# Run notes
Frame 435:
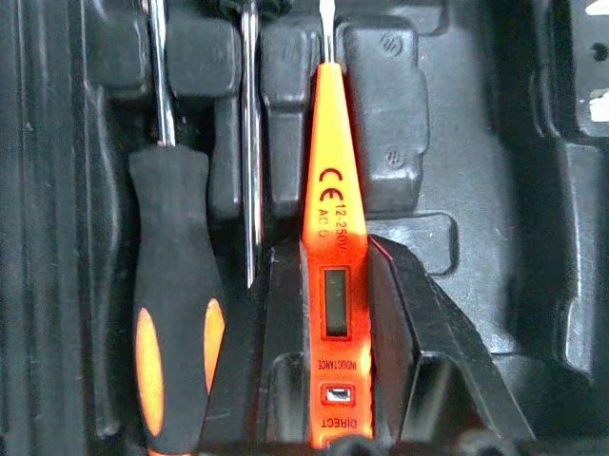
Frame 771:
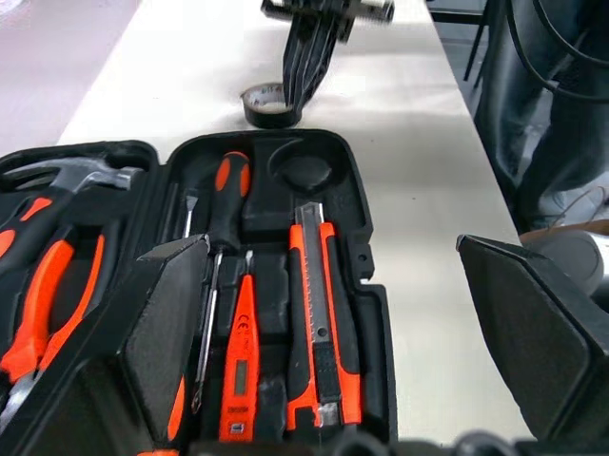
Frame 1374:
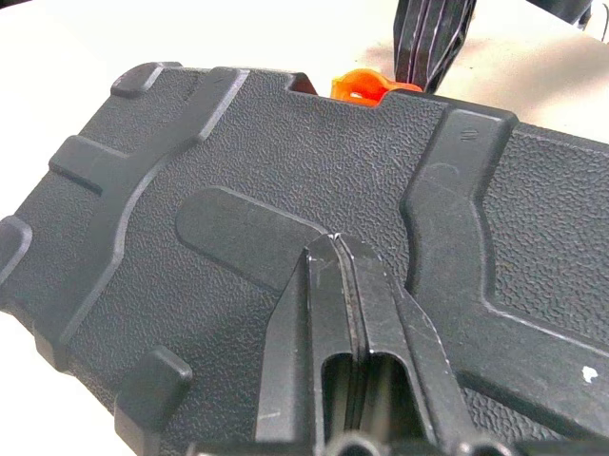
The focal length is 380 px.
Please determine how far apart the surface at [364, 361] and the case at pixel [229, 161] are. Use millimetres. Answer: 106 mm.
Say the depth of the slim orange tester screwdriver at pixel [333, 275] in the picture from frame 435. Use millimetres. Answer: 94 mm.
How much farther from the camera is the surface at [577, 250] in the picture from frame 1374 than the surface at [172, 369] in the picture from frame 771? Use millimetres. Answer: 28 mm.
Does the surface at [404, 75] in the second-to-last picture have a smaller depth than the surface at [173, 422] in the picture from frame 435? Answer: Nope.
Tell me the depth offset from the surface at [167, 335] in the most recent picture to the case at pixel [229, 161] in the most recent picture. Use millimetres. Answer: 24 mm.
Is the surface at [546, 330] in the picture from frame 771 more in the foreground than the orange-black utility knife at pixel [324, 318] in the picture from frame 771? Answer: Yep.
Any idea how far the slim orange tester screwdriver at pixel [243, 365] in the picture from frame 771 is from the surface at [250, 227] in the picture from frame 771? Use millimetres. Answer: 87 mm.
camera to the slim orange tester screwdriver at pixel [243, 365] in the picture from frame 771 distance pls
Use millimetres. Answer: 189 mm.
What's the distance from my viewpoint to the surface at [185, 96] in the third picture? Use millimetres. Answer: 170 mm.
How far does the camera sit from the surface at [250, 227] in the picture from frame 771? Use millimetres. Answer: 241 mm.
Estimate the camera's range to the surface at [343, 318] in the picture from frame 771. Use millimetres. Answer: 203 mm.
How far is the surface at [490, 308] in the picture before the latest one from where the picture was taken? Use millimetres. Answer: 87 mm.
